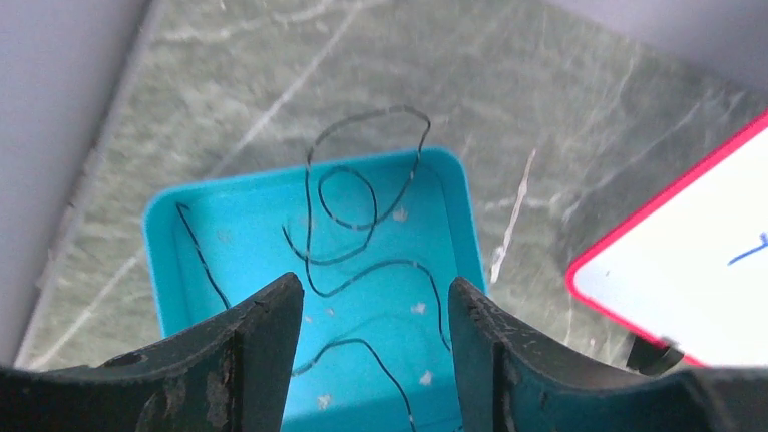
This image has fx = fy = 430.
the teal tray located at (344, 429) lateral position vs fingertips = Left 2.6 centimetres
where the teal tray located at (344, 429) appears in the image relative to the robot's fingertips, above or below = Below
